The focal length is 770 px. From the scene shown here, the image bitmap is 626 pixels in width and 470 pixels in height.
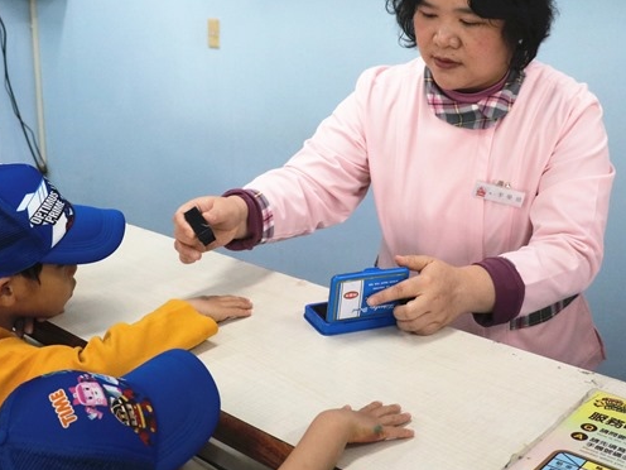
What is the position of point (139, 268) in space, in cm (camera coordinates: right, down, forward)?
(-31, 6, 138)

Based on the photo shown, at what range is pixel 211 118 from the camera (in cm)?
337

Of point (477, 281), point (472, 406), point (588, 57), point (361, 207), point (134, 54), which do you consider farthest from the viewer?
point (134, 54)

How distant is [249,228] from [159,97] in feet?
7.84

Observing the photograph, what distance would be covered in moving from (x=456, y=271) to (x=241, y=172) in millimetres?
2260

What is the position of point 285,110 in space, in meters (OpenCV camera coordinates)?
(-0.11, -0.49, 3.07)

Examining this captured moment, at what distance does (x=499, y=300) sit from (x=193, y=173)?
100 inches

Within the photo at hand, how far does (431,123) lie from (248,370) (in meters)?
0.61

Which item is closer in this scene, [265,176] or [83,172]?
[265,176]

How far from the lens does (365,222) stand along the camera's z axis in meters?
2.90

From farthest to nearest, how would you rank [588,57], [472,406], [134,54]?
[134,54] → [588,57] → [472,406]

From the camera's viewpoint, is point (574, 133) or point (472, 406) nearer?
point (472, 406)

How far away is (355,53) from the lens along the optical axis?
2.78m

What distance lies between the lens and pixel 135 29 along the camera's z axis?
3600 millimetres

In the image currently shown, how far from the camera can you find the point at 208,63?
332 centimetres

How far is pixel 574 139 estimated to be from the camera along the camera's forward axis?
129 centimetres

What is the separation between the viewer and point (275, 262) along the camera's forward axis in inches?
131

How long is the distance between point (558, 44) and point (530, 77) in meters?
1.01

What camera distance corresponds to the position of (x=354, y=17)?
108 inches

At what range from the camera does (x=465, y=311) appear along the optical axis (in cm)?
114

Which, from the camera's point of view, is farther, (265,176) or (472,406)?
(265,176)

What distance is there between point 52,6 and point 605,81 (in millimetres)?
2942

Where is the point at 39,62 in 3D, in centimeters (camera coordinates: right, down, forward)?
(-148, -94, 418)
